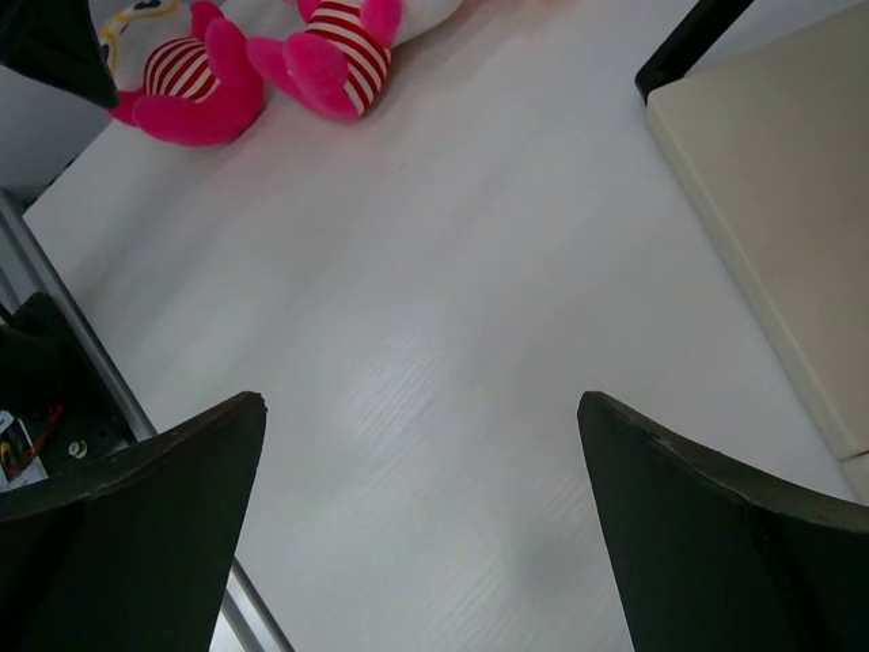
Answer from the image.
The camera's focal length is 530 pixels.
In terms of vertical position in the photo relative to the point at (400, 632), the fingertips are further up.
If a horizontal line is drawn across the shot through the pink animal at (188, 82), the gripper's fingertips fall below it.
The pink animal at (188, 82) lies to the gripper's left.
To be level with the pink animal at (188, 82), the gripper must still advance 362 millimeters.
